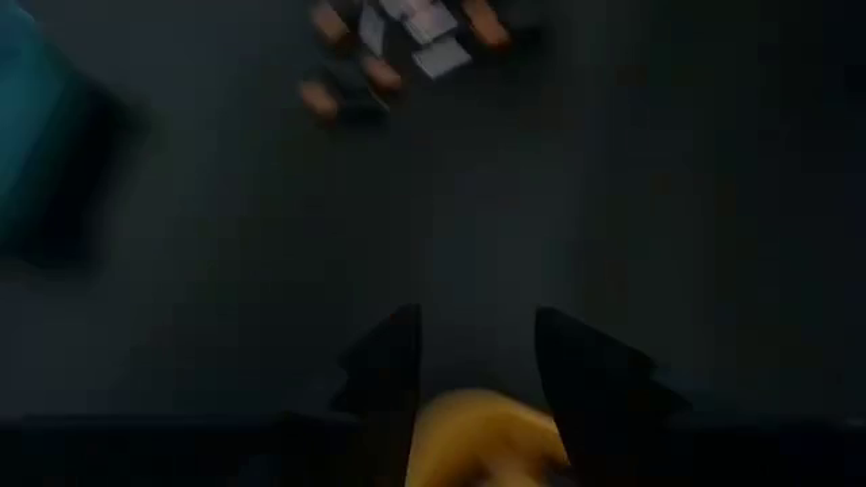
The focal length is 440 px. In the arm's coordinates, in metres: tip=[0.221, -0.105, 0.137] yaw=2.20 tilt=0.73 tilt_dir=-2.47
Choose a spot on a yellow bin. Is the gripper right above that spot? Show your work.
Yellow bin: pixel (474, 433)
Spot straight below the gripper: (466, 376)
Error right in the picture ≈ 0.002 m
Error up in the picture ≈ -0.028 m
Picture right, in the arm's axes = (cos(yaw), sin(yaw)) = (cos(2.20), sin(2.20)) = (-0.589, 0.808)
Picture up, in the arm's axes = (-sin(yaw), cos(yaw)) = (-0.808, -0.589)
Move = error right * picture right + error up * picture up = 0.002 * (-0.589, 0.808) + (-0.028) * (-0.808, -0.589) = (0.021, 0.018) m
Target = tip + move = (0.221, -0.105) + (0.021, 0.018) = (0.242, -0.087) m
Distance to move = sqrt(0.021^2 + 0.018^2) = 0.028 m
Lined up (within 0.02 m)? 0.028 >= 0.02, so no
